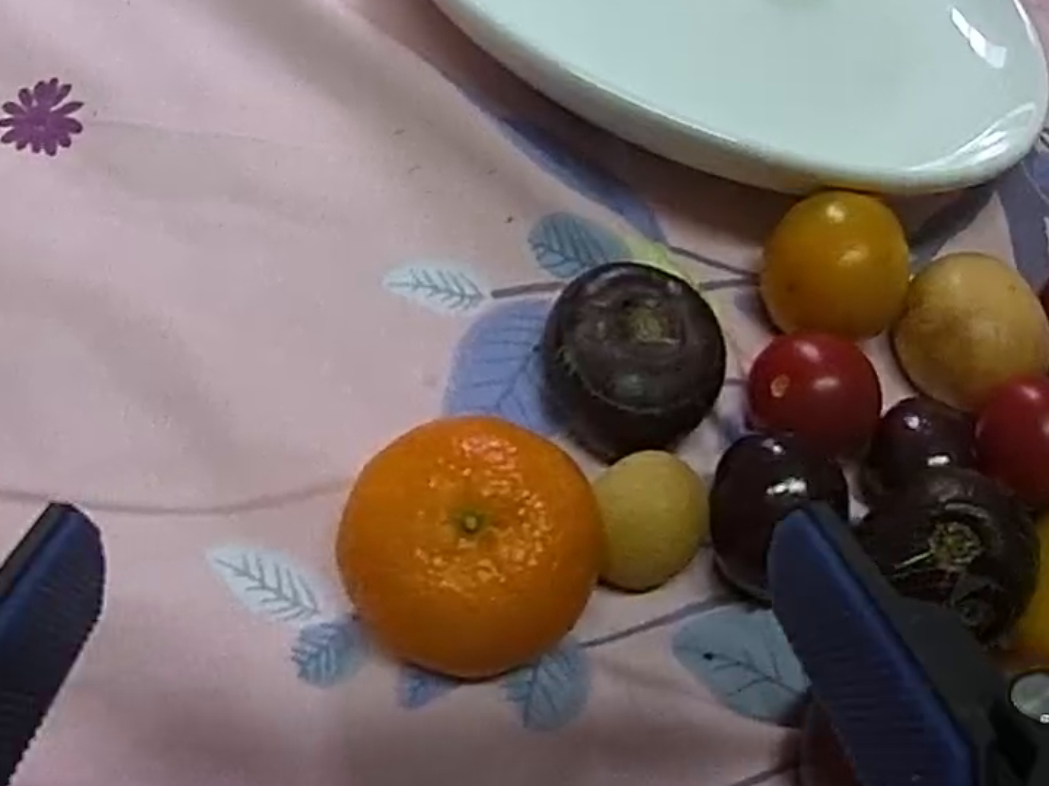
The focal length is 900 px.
Prompt: Would the orange at 470,537 make it through a 3 inches-wide passage?
Response: Yes.

Prompt: From this vantage point, how far off is the orange at 470,537? Reply in plain English.
Response: Approximately 5.4 inches.

Prompt: From the camera, how far is the white plate? Reply in plain English.
Response: Close to 11.5 inches.

